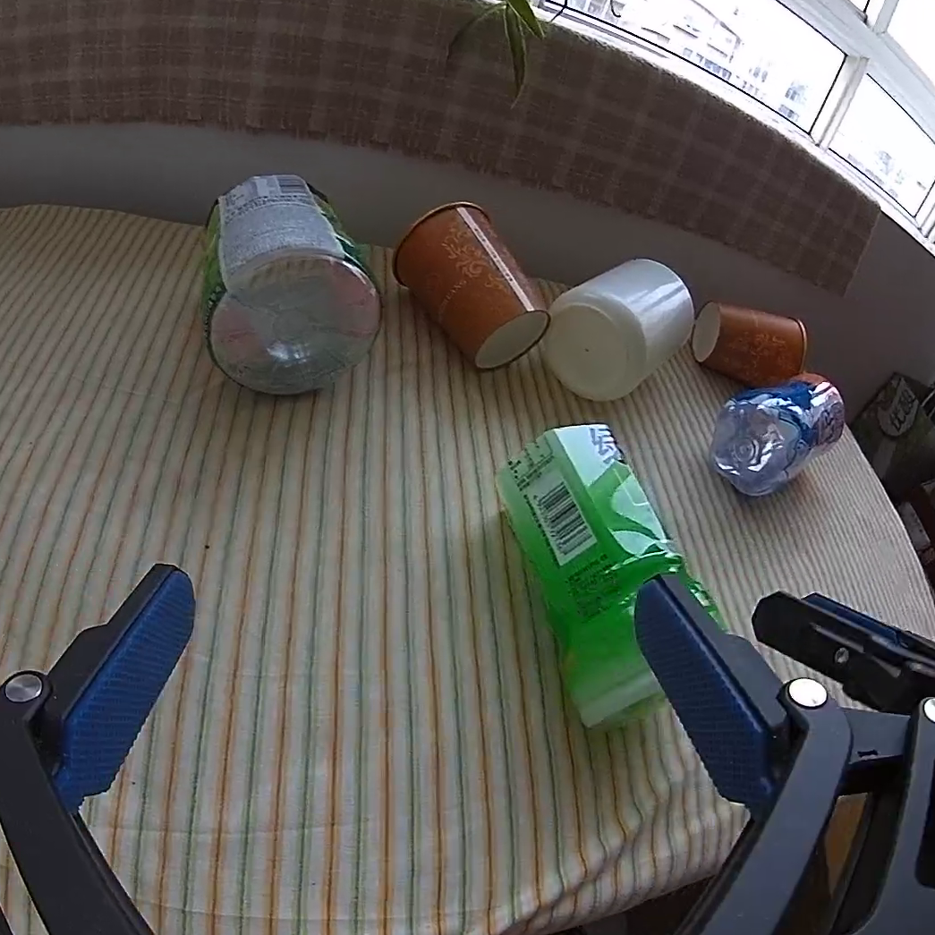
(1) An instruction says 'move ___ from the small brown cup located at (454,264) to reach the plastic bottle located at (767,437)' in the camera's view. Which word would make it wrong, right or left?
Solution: left
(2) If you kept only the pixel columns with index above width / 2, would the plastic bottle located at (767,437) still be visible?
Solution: yes
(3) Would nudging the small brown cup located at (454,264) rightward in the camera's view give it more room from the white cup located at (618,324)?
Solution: no
